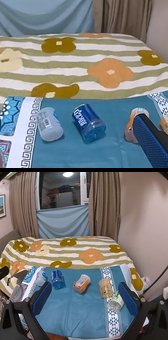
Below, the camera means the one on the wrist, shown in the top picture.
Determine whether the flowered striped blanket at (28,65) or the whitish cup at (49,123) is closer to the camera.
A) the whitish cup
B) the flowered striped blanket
A
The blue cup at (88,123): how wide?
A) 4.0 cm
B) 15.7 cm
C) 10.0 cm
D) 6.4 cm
D
